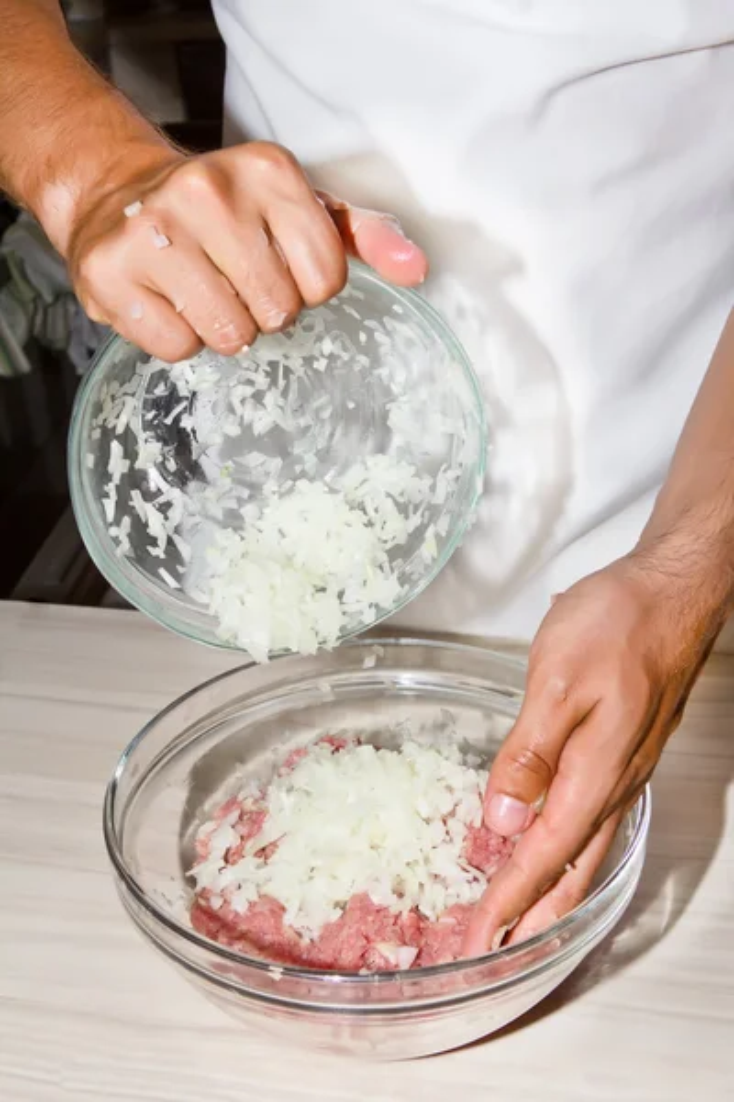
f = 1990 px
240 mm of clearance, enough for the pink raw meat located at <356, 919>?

Yes

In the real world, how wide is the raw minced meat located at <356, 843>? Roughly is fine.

The breadth of the raw minced meat located at <356, 843> is about 131 mm.

